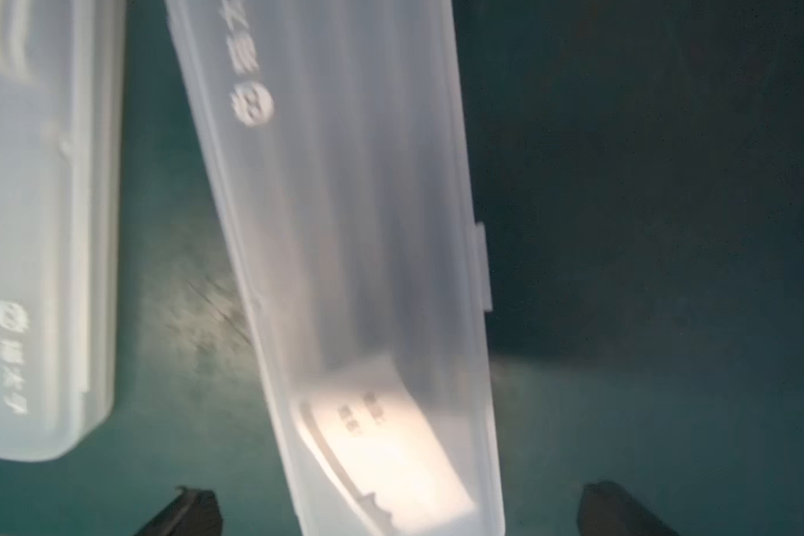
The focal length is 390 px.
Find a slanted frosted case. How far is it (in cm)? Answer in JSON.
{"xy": [365, 267], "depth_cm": 13.3}
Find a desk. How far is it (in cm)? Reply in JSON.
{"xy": [682, 206], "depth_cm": 13.1}
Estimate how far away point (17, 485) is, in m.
0.17
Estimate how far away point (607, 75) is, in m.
0.12
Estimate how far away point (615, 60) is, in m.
0.12
